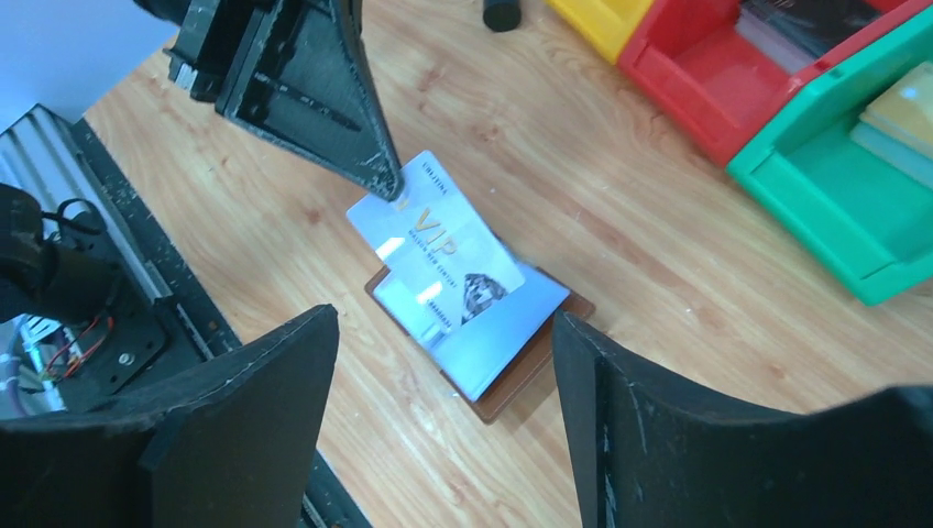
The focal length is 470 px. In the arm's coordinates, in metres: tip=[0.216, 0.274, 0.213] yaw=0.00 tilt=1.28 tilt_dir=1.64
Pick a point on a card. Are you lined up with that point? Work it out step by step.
Card: at (426, 231)
Going straight down, the gripper lands at: (511, 387)
Offset right in the picture ≈ -0.027 m
Offset up in the picture ≈ 0.064 m
Picture right, in the arm's axes = (cos(yaw), sin(yaw)) = (cos(0.00), sin(0.00)) = (1.000, 0.000)
Picture up, in the arm's axes = (-sin(yaw), cos(yaw)) = (0.000, 1.000)
Move = offset right × picture right + offset up × picture up = -0.027 × (1.000, 0.000) + 0.064 × (0.000, 1.000) = (-0.027, 0.064) m
New position = tip + move = (0.216, 0.274) + (-0.027, 0.064) = (0.189, 0.338) m
Length of the move = √((-0.027)² + 0.064²) = 0.069 m
Lined up (within 0.02 m)? 0.069 ≥ 0.02, so no
